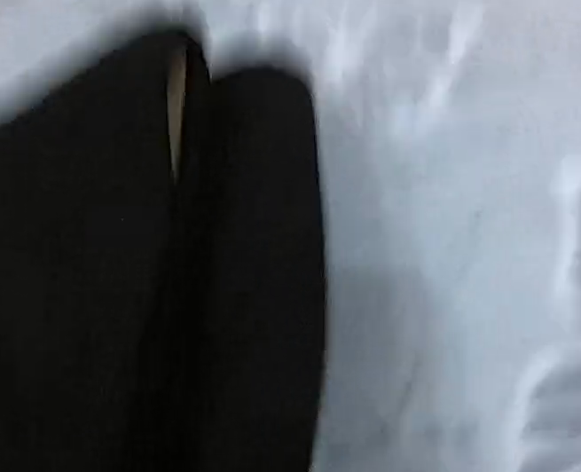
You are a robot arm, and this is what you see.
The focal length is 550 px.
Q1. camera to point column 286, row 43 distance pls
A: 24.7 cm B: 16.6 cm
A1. A

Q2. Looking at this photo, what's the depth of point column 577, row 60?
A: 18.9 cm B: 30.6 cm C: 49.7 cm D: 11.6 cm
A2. A

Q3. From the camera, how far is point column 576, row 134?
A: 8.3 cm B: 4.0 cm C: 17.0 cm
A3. C

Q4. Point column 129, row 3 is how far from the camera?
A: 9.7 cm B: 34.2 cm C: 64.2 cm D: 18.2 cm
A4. B

